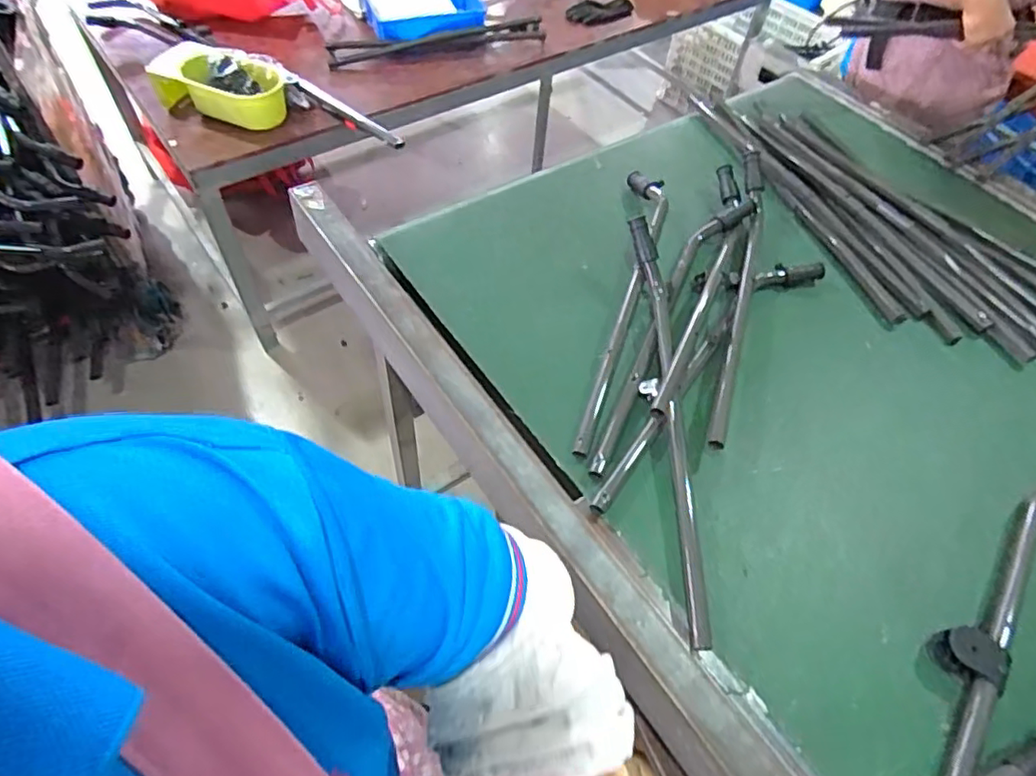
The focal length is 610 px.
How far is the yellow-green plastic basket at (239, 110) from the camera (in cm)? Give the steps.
Edge pixels: (145, 68), (286, 100)
Real span ≈ 32.8 cm
Span in pixels = sqrt((286 - 145)^2 + (100 - 68)^2) = 145 px
Distance from the camera = focal length * real span / span in pixels = 610 * 32.8 / 145 = 138.0 cm
